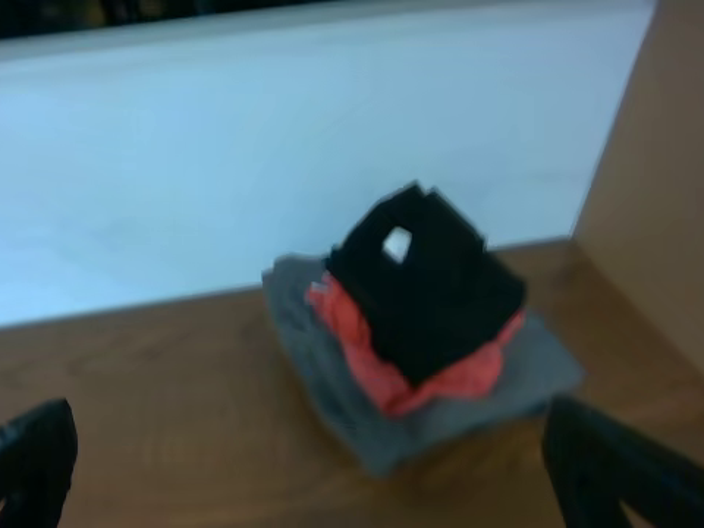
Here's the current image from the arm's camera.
- Advance the TCP 0.84 metres along its approach direction: would it remain short of the black fabric located at (437, 301)?
Options: Yes | No
- No
- So is the black fabric located at (437, 301) left of the fingers, or right of them?
Options: left | right
- right
